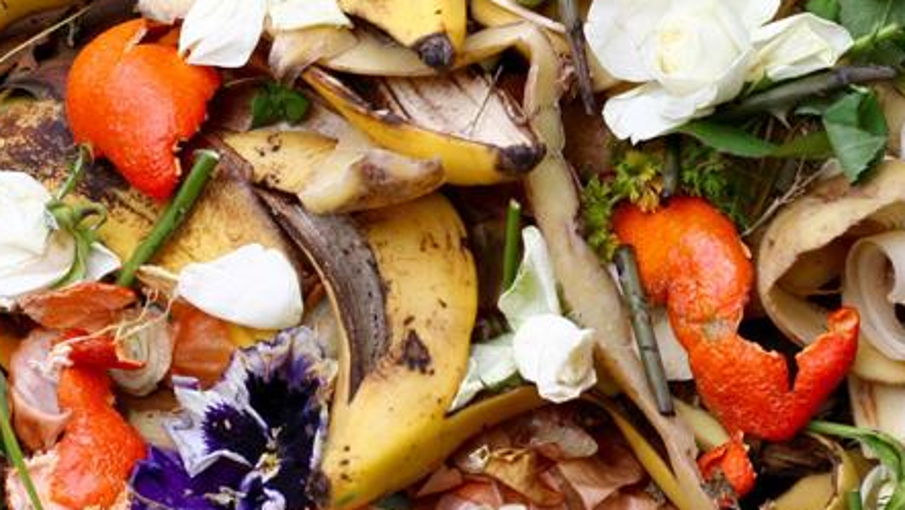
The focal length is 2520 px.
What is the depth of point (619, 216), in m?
0.808
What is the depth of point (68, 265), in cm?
78.7
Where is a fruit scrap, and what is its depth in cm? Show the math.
Pixel: (715, 312)
Edge pixels: (631, 203), (809, 418)
Size in pixels = sqrt((809 - 631)**2 + (418 - 203)**2) = 279 px
True size ~ 8.7 cm
Depth = focal length * true size / size in pixels = 2520 * 8.7 / 279 = 78.6 cm
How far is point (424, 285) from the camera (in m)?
0.785
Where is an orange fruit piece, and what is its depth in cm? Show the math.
Pixel: (138, 103)
Edge pixels: (113, 27), (166, 197)
Size in pixels = sqrt((166 - 113)**2 + (197 - 27)**2) = 178 px
True size ~ 5.6 cm
Depth = focal length * true size / size in pixels = 2520 * 5.6 / 178 = 79.3 cm
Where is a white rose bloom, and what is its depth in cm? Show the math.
Pixel: (697, 37)
Edge pixels: (600, 62), (844, 29)
Size in pixels = sqrt((844 - 600)**2 + (62 - 29)**2) = 246 px
True size ~ 7.6 cm
Depth = focal length * true size / size in pixels = 2520 * 7.6 / 246 = 77.9 cm
